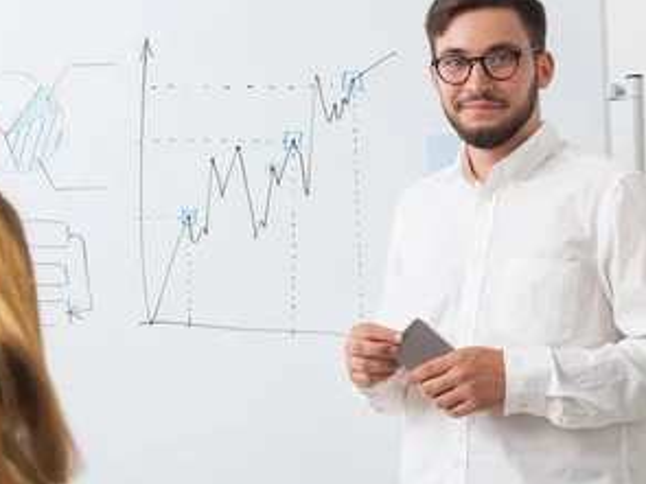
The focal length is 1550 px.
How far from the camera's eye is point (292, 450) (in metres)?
2.91

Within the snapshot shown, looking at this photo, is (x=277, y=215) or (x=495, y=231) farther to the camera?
(x=277, y=215)

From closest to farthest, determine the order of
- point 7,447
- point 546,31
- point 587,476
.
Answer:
point 7,447
point 587,476
point 546,31

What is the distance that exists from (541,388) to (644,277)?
0.25 metres

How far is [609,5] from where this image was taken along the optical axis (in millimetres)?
3324

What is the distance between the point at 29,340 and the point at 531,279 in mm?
1352

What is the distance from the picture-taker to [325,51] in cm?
297

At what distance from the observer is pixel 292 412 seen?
2.92 metres

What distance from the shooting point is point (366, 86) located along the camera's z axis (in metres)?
2.95

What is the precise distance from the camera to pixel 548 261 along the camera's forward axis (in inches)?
94.6

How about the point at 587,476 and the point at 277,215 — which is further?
the point at 277,215

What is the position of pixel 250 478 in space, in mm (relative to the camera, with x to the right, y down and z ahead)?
(-134, 438, 2906)

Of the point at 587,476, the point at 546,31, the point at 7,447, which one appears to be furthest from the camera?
the point at 546,31

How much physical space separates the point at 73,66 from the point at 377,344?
0.99 m

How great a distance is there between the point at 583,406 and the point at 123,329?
103cm

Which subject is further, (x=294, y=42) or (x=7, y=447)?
(x=294, y=42)

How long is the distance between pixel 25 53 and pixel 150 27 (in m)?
0.25

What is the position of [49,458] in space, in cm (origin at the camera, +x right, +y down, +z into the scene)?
(-20, 16, 115)

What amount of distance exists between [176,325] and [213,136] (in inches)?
14.4

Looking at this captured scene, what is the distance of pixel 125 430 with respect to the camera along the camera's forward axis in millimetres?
2945

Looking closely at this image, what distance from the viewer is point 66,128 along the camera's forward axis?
2992 mm

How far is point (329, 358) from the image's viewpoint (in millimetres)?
2917

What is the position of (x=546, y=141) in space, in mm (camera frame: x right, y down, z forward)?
(361, -163, 2498)
